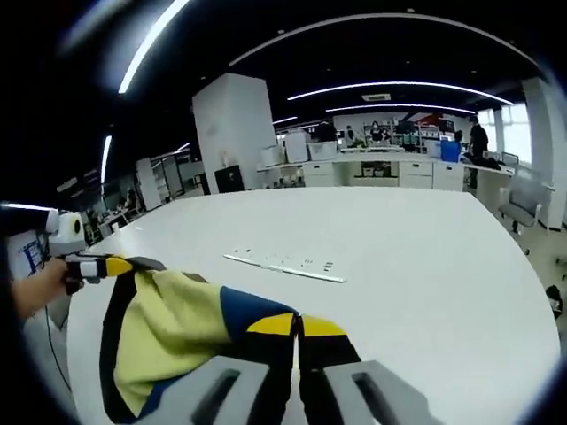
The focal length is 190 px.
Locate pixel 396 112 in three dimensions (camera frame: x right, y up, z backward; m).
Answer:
(3.307, 3.677, -4.498)

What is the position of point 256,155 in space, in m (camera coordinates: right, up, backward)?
(-0.570, 1.119, -2.717)

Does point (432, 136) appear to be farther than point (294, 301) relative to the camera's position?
Yes

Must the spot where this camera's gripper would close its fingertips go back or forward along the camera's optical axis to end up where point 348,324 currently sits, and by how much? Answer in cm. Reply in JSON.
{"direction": "forward", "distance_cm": 8.6}

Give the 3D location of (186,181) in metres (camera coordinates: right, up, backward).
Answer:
(-3.506, 1.496, -5.307)

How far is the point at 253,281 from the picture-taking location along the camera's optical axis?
33.4 centimetres

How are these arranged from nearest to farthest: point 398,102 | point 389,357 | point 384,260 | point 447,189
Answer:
point 389,357 → point 384,260 → point 447,189 → point 398,102

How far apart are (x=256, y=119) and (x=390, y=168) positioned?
10.490ft

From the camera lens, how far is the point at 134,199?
3999 mm

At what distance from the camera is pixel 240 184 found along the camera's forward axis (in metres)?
2.530

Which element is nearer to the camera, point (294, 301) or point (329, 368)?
point (329, 368)

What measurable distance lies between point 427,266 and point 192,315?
362 millimetres

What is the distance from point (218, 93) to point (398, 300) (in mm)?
3153

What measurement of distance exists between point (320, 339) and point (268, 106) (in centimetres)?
351.2

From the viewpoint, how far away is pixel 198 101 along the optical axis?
2341 millimetres

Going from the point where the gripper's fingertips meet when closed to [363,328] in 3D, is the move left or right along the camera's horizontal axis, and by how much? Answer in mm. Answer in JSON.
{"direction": "right", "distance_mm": 78}

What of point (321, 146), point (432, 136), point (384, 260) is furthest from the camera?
point (432, 136)

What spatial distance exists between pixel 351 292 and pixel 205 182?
349.7 cm

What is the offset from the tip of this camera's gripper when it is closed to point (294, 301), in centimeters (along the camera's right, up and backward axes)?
(-0.9, -5.9, -14.4)

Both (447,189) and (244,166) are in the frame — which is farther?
(244,166)

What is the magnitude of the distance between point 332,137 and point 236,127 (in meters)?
2.034

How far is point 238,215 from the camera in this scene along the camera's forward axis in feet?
2.344

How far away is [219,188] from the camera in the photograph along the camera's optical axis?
2627 mm

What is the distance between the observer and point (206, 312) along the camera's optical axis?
14.0 centimetres

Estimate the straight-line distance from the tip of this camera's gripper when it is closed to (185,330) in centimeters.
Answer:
12.6

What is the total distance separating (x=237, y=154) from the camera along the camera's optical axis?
2.452 meters

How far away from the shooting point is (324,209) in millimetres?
609
